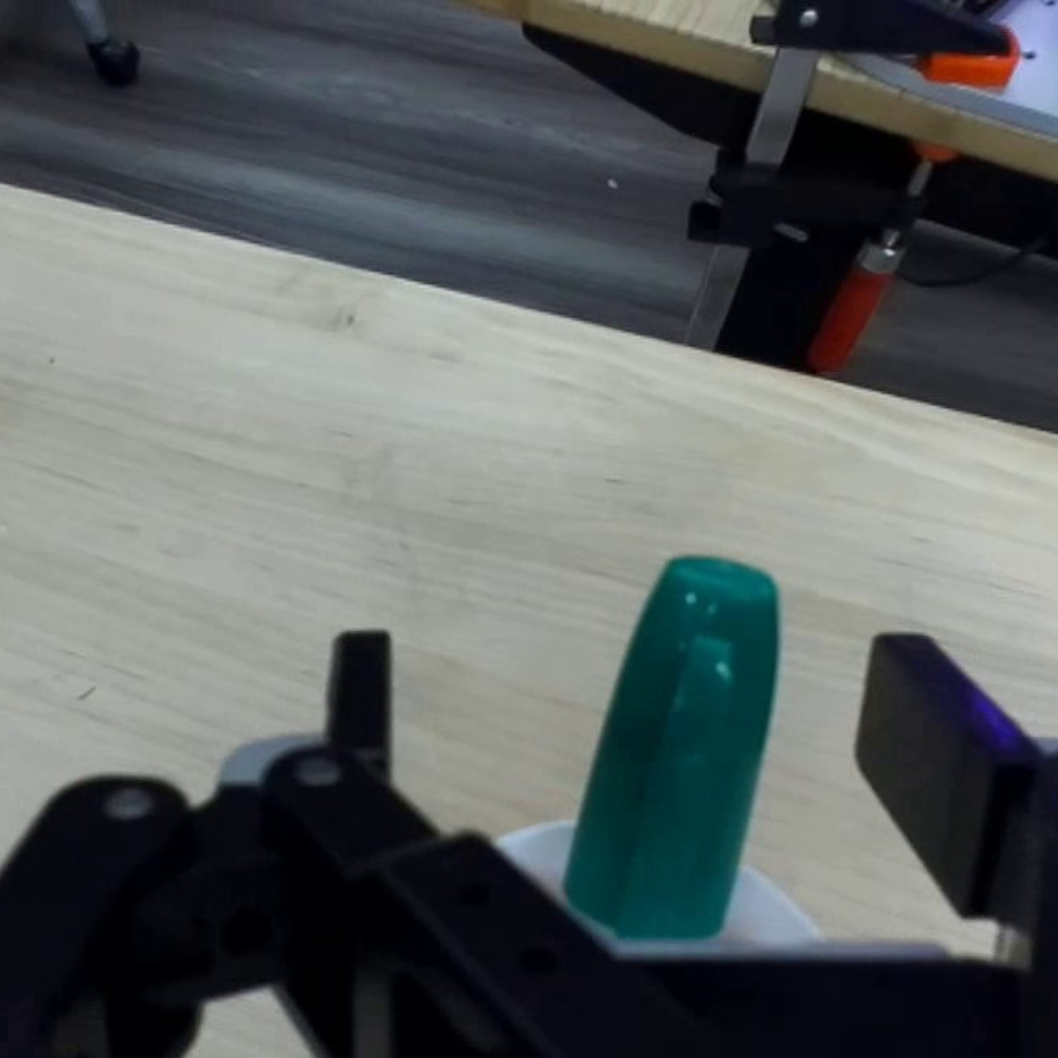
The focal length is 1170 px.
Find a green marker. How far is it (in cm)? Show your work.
Location: (677, 763)
Edges: (601, 733), (759, 767)
Apparent size = √((759 − 601)² + (767 − 733)²) = 162 px
Actual size ≈ 2.0 cm
Depth = focal length × actual size ÷ apparent size = 1170 × 2.0 ÷ 162 = 14.4 cm
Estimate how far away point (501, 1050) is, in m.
0.08
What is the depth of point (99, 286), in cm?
33.1
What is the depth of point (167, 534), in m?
0.29
